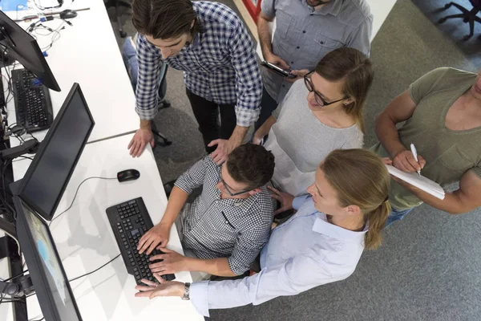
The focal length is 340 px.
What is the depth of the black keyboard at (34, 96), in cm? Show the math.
Opposite edges: (23, 68), (29, 133)
Actual span: about 35.6 cm
Span in the image = sqrt((29 - 23)^2 + (133 - 68)^2) = 65 px
Depth = focal length * actual span / span in the image = 340 * 35.6 / 65 = 186.2 cm
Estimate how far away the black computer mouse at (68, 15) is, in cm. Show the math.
Opposite edges: (59, 15), (77, 13)
Actual span: about 12.0 cm
Span in the image = sqrt((77 - 59)^2 + (15 - 13)^2) = 18 px
Depth = focal length * actual span / span in the image = 340 * 12.0 / 18 = 226.7 cm
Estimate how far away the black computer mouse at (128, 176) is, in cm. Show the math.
Opposite edges: (116, 177), (140, 173)
Actual span: about 11.8 cm
Span in the image = sqrt((140 - 116)^2 + (177 - 173)^2) = 24 px
Depth = focal length * actual span / span in the image = 340 * 11.8 / 24 = 167.2 cm
